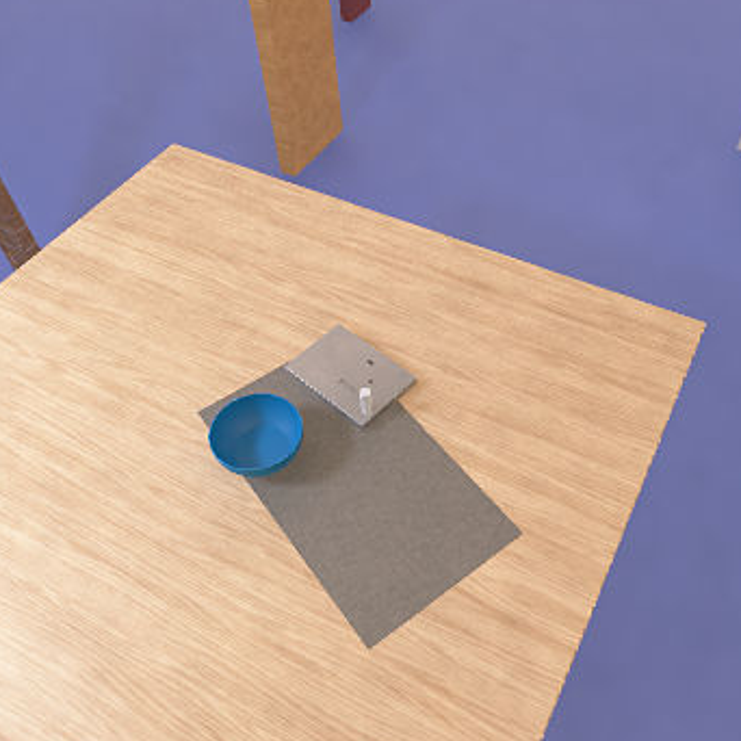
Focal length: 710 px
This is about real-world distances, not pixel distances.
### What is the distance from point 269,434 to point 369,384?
about 158 millimeters

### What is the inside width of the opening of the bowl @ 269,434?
about 120 millimeters

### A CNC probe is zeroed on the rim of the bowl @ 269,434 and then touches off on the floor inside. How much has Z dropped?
about 45 millimeters

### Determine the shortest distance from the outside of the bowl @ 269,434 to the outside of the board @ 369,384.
about 56 millimeters

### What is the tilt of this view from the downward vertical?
about 39 deg

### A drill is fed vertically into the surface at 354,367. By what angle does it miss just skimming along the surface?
about 90 deg

